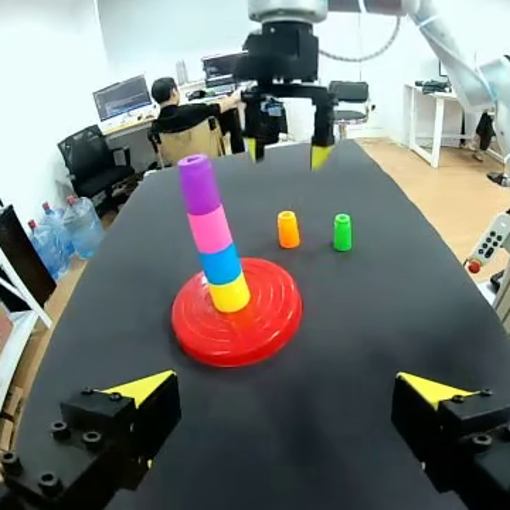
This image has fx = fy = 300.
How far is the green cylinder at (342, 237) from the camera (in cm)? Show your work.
True size: about 5.8 cm
Opposite edges: (342, 214), (342, 251)
Size in the image = 251 - 214 = 37 px
Depth = focal length * true size / size in the image = 300 * 5.8 / 37 = 47.0 cm
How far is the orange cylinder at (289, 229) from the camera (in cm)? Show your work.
True size: about 6.0 cm
Opposite edges: (289, 211), (289, 248)
Size in the image = 248 - 211 = 37 px
Depth = focal length * true size / size in the image = 300 * 6.0 / 37 = 48.6 cm
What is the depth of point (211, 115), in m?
1.903
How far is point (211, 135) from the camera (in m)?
1.948
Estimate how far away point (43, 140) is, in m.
1.777
